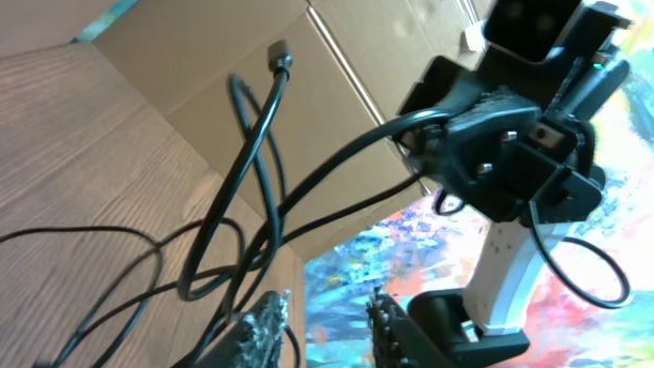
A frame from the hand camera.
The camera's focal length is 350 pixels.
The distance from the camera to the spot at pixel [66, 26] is 24.4 inches.
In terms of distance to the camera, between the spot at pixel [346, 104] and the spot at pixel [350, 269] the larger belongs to the spot at pixel [350, 269].
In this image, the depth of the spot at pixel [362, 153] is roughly 37.4 inches.
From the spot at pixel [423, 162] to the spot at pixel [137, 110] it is 31.2 inches.
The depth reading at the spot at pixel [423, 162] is 6.6 inches.
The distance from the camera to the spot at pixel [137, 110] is 30.9 inches.
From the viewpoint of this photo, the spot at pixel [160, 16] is 29.9 inches away.
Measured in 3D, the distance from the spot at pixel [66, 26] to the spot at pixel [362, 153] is 26.7 inches.
